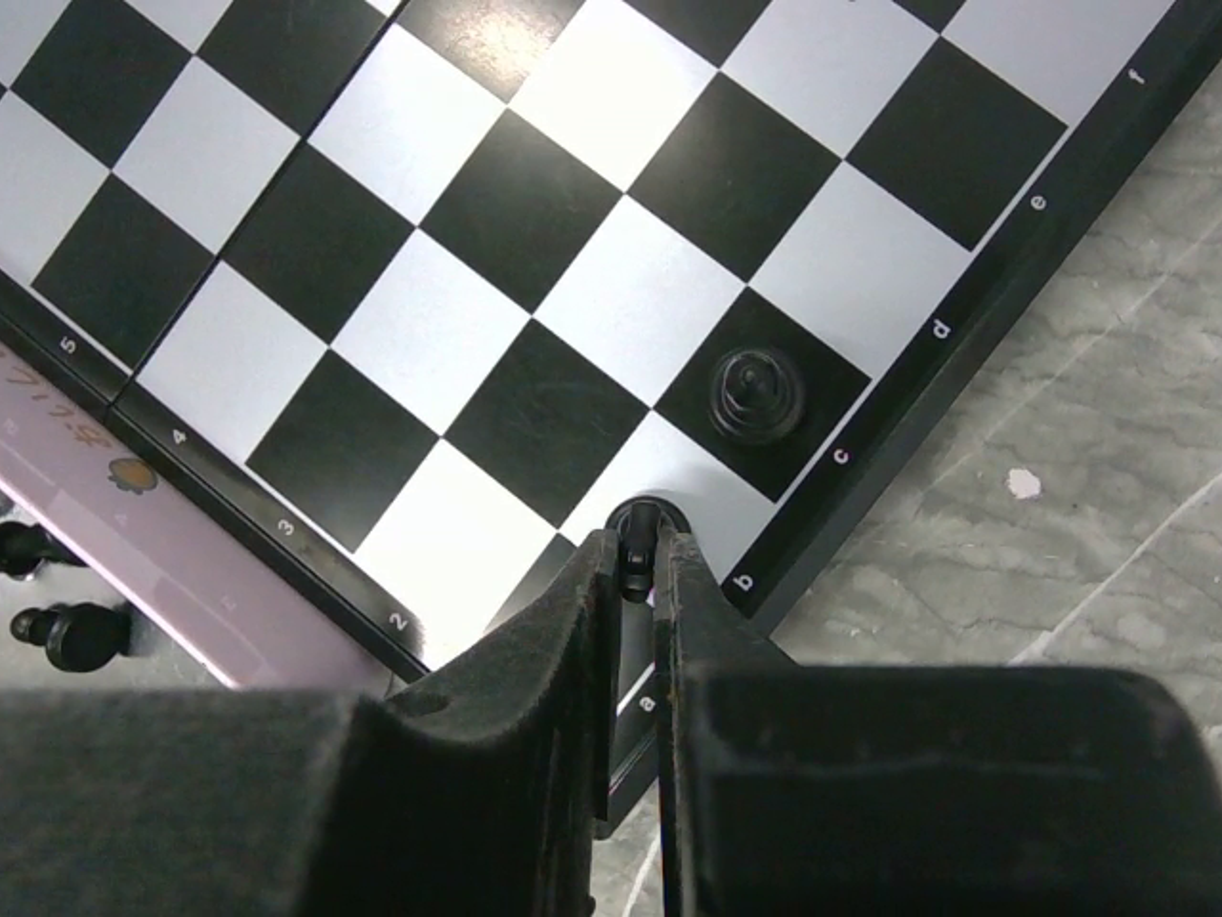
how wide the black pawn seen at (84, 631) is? ~0.6 inches
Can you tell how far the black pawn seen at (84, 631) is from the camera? ~7.3 inches
